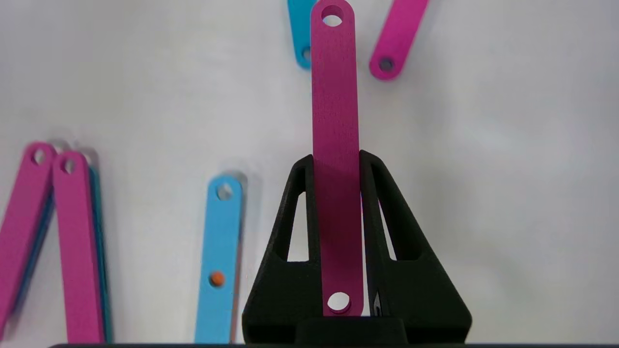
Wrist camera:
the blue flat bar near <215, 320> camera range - 177 millimeters.
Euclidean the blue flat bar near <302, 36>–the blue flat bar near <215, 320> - 173 millimeters.
